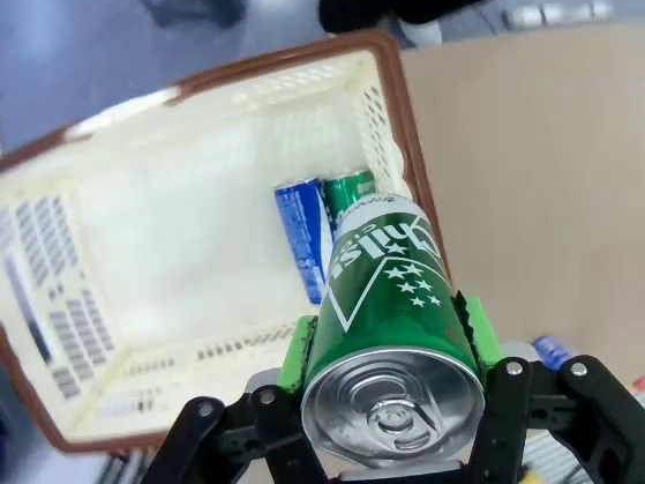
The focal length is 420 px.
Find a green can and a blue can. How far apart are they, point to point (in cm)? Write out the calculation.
Green can: at (344, 190), depth ~ 41.6 cm
Blue can: at (301, 203), depth ~ 41.1 cm
Offset in the image plane ~ 4.4 cm
Depth offset = 41.6 - 41.1 = 0.5 cm
Distance = sqrt(offset in the image plane**2 + depth offset**2) = sqrt(4.4**2 + 0.5**2) = 4.4 cm
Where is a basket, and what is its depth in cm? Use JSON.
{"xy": [152, 288], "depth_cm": 45.2}
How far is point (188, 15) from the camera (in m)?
1.188
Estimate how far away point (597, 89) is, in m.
0.496
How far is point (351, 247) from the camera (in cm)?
16.0
